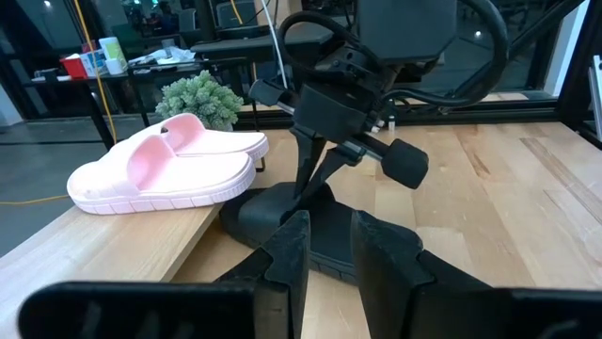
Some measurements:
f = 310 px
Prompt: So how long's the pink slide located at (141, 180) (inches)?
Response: 10

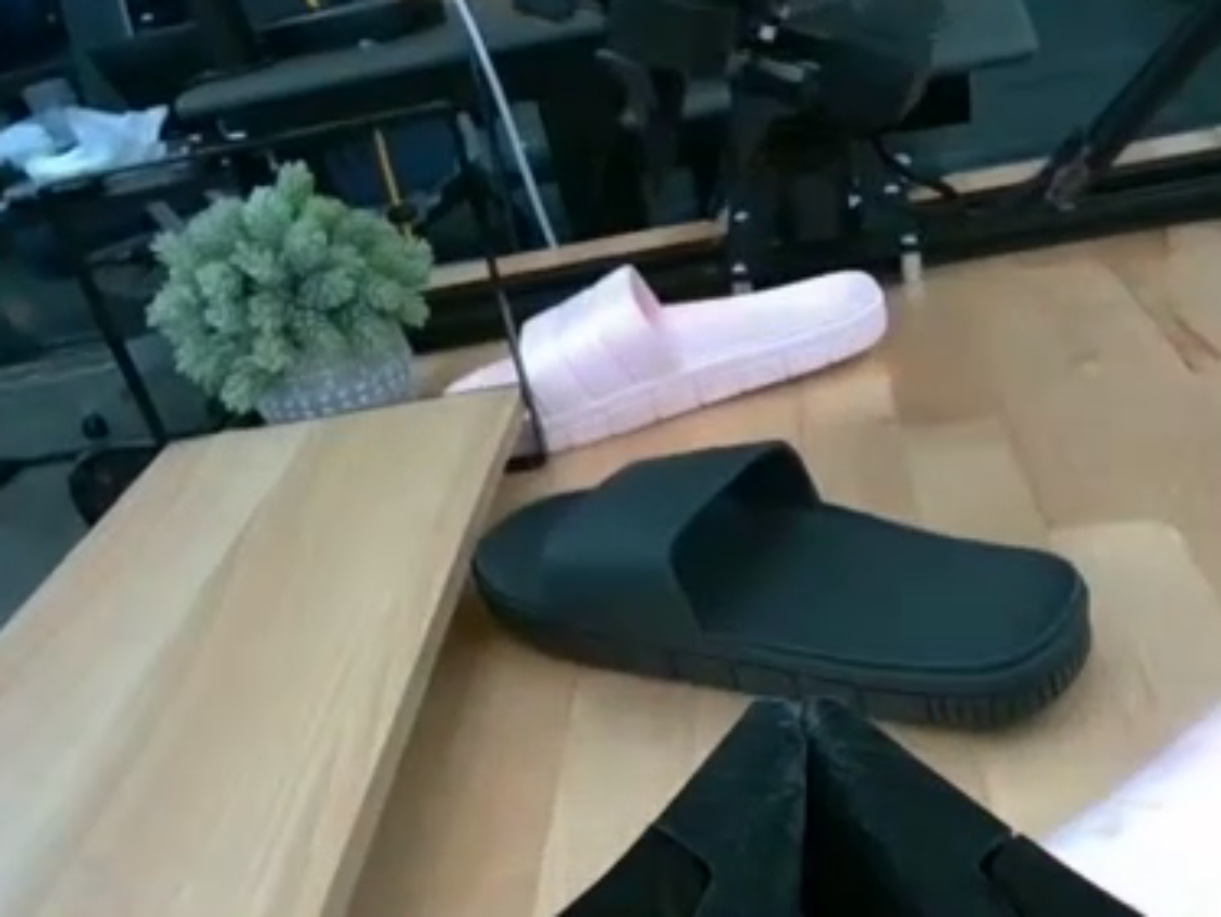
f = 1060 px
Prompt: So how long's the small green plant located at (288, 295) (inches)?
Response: 5

